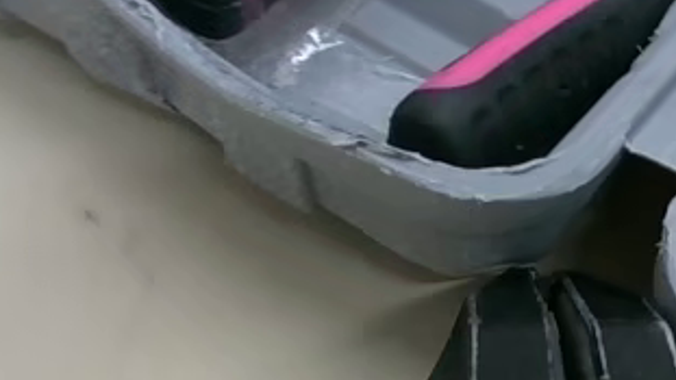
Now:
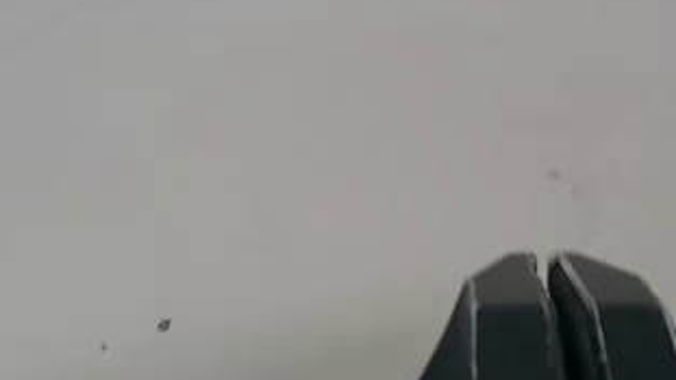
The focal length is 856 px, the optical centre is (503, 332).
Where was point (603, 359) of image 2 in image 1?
on the gripper
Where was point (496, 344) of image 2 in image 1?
on the gripper
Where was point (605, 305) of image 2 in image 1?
on the gripper
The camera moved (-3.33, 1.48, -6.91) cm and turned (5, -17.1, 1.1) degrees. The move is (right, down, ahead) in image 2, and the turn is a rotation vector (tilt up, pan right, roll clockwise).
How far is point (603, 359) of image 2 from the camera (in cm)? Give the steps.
Same point in image 1: it moves with the camera, so can't triangulate
Depth by eye ≈ 6.8 cm
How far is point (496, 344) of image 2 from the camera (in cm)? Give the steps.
Same point in image 1: it moves with the camera, so can't triangulate
Depth by eye ≈ 7.0 cm
